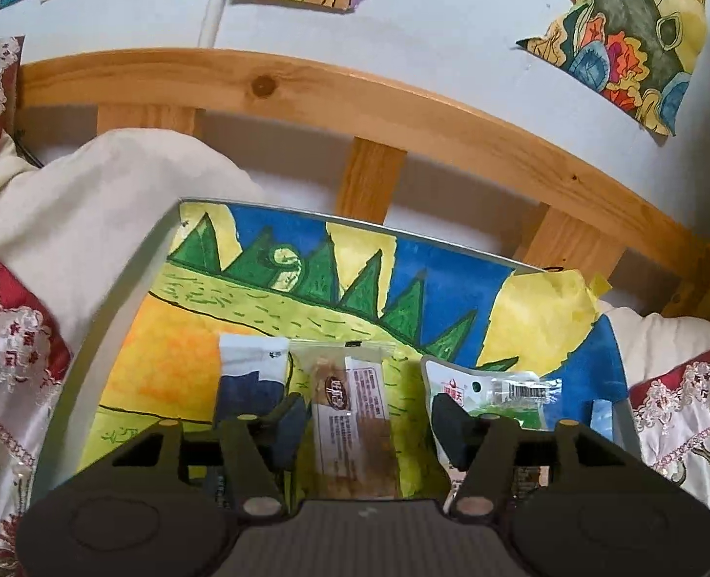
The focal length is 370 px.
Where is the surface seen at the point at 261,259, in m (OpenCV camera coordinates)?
(-0.067, -0.021, 0.253)

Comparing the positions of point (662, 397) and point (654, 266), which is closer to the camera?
point (662, 397)

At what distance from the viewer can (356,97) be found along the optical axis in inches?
10.10

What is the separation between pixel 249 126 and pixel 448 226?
7.79 inches

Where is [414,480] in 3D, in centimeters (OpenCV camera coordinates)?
(3.1, 10.1, 17.0)

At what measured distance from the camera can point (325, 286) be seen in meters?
0.25

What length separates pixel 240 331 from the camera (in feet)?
0.72

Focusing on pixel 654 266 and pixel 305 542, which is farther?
pixel 654 266

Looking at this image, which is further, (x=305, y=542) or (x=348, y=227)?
(x=348, y=227)

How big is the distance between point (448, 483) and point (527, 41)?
0.38 metres

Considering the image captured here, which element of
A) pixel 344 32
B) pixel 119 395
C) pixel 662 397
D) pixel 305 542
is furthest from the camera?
pixel 344 32

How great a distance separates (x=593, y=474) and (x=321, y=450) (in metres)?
0.12

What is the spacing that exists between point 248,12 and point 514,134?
274 millimetres

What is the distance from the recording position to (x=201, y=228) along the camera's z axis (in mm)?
252

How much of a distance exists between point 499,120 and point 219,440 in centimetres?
29.9

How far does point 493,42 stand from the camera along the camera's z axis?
0.898 feet

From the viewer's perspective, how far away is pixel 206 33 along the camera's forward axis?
0.27 m

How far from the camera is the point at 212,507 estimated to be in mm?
54

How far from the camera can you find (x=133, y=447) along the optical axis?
7.2 centimetres

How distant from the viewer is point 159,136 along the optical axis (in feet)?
0.80

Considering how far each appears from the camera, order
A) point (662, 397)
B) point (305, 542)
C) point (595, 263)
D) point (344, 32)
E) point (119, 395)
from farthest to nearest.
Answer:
1. point (595, 263)
2. point (344, 32)
3. point (662, 397)
4. point (119, 395)
5. point (305, 542)

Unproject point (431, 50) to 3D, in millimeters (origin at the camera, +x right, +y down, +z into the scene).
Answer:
(69, -227, 285)

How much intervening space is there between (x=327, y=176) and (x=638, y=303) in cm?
40.0
